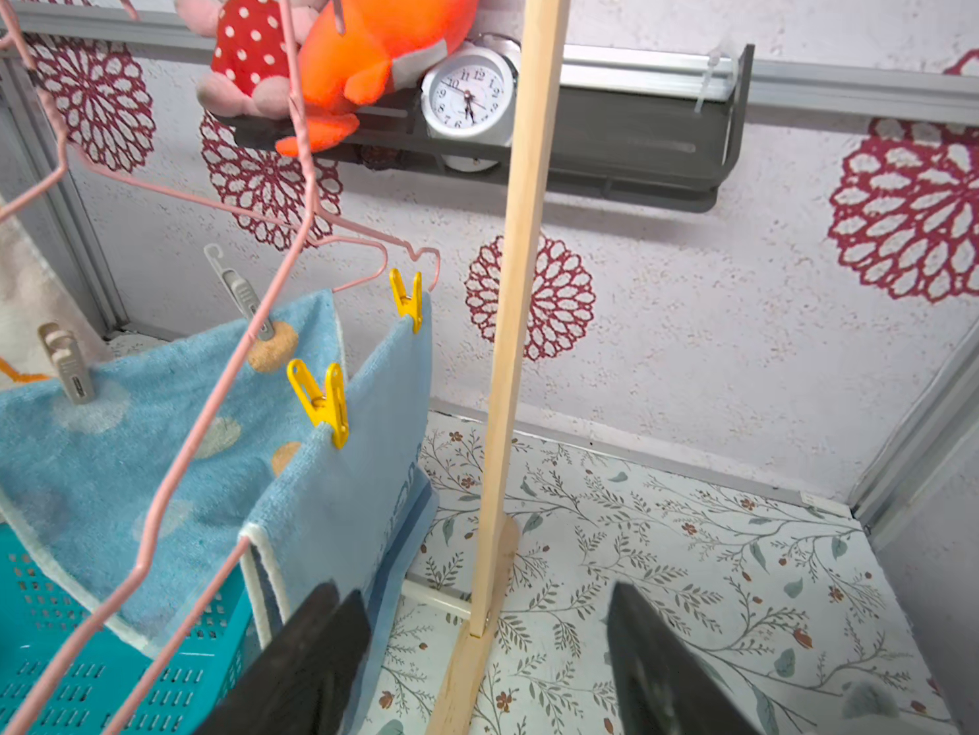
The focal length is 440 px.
What's the fingertip-to-target distance if the target is the yellow clothespin located at (324, 406), in inches?
Answer:
7 inches
